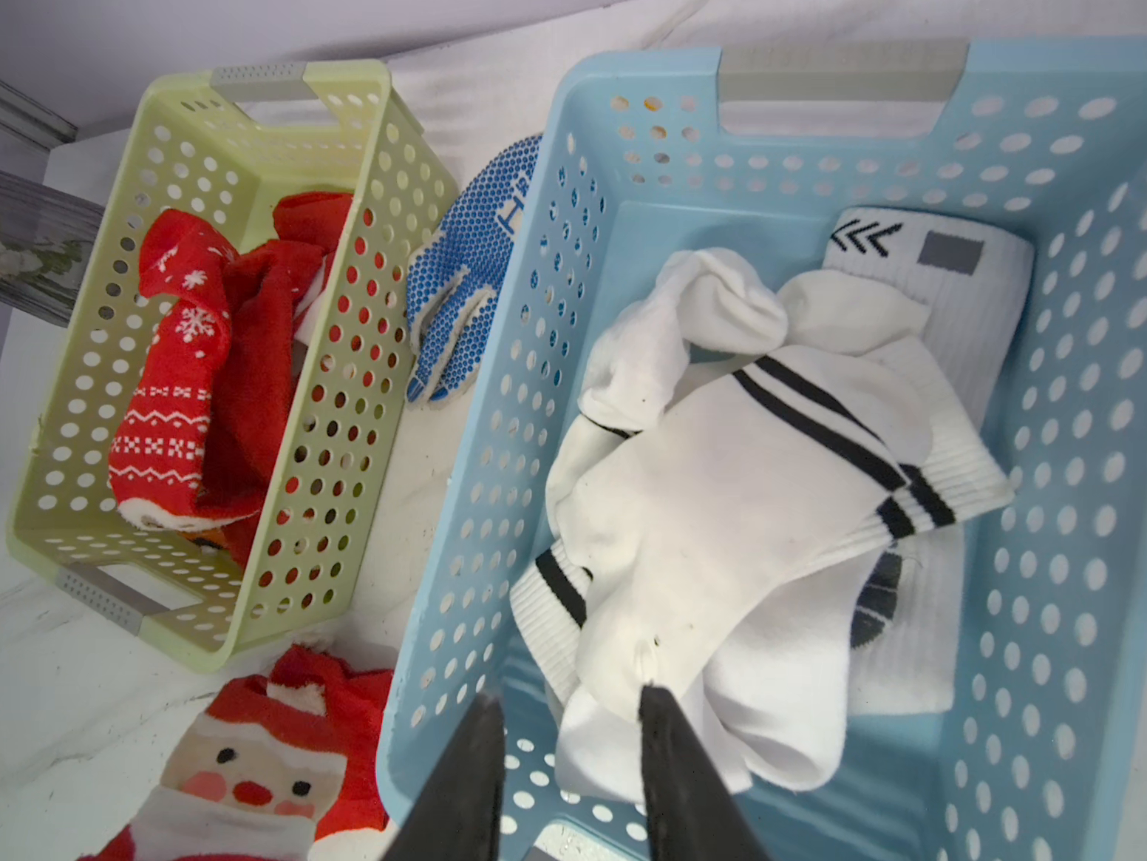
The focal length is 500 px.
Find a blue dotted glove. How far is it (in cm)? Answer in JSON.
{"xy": [459, 266], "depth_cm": 30.6}
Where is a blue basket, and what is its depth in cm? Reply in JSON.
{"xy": [1074, 146], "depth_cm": 17.4}
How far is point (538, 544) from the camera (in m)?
0.269
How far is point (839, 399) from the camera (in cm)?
18.0
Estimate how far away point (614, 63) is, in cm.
20.2
